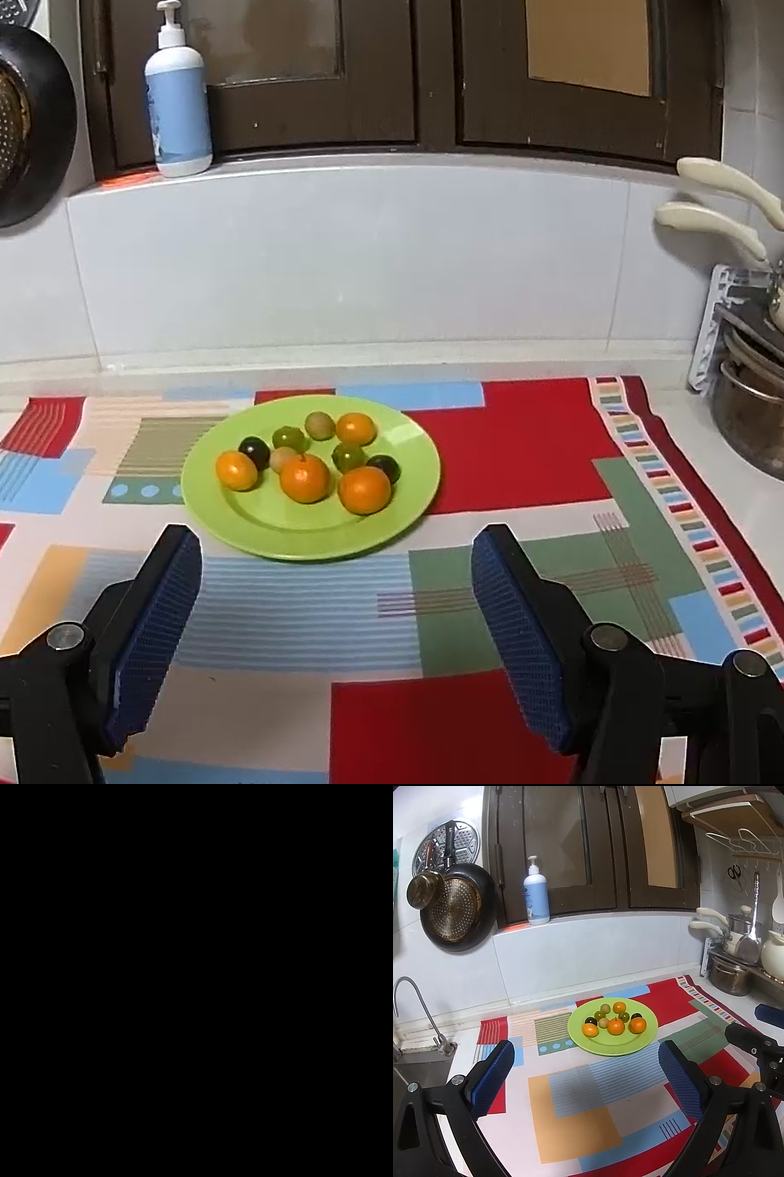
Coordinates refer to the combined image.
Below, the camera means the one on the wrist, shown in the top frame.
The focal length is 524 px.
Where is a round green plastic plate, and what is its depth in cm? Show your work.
Position in the image: (410, 492)
Opposite edges: (181, 478), (442, 478)
Apparent span = 442 - 181 = 261 px
Real span: about 21.5 cm
Depth = focal length * real span / apparent span = 524 * 21.5 / 261 = 43.2 cm
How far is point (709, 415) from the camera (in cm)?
49.1
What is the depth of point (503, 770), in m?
0.22
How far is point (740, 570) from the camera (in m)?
0.30
